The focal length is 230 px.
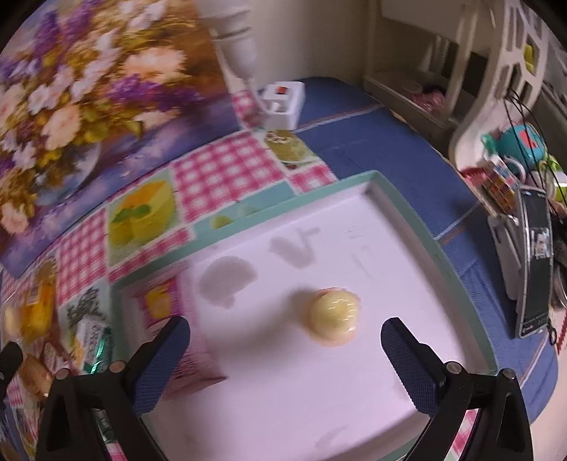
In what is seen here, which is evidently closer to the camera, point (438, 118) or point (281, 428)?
point (281, 428)

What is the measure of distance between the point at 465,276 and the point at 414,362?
178 millimetres

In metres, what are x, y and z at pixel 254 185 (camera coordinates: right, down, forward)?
(-0.032, -0.051, 0.254)

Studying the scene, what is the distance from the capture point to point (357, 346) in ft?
0.525

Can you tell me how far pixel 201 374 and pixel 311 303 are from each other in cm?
10.4

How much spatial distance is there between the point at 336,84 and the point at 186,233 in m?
0.395

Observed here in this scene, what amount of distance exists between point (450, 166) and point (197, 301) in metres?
0.360

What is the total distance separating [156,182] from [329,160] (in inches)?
9.09

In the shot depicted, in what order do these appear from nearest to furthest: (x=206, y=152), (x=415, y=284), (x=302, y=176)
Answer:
(x=415, y=284)
(x=302, y=176)
(x=206, y=152)

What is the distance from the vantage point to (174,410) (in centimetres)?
13.7

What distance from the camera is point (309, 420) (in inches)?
5.18

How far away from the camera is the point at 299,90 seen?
0.317 meters

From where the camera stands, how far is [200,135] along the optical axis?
296 mm

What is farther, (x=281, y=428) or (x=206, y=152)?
(x=206, y=152)

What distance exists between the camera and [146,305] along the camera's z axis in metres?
0.151

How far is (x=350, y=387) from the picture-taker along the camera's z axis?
14.3cm

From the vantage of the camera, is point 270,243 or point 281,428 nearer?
point 281,428

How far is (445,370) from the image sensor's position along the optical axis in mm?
55

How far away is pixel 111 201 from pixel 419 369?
1.284ft

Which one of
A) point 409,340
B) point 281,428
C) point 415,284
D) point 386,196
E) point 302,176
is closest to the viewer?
point 409,340

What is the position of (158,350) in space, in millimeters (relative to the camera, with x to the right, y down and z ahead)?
(-49, 46, 71)

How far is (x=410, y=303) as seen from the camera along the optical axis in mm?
173

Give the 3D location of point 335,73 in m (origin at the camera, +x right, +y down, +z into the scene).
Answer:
(0.112, -0.347, 0.410)
